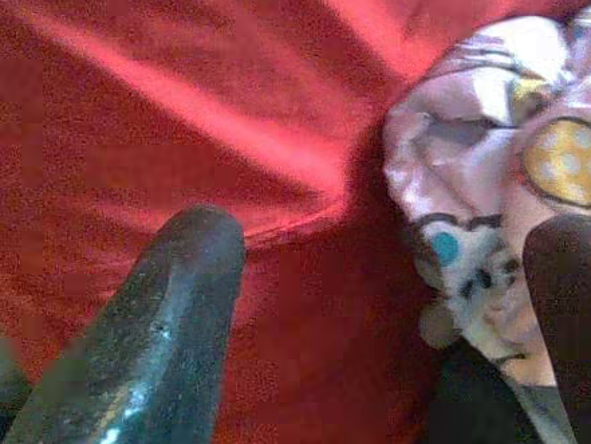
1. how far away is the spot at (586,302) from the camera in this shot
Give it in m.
0.078 m or so.
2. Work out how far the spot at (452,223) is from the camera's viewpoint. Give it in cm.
The spot at (452,223) sits about 38.9 cm away.
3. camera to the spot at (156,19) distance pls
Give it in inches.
8.9 in from the camera.
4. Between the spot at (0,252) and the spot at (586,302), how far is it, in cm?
Looks like 30.1 cm.
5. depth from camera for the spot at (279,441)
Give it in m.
The spot at (279,441) sits about 0.545 m away.
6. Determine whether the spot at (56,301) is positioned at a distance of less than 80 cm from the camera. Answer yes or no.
yes
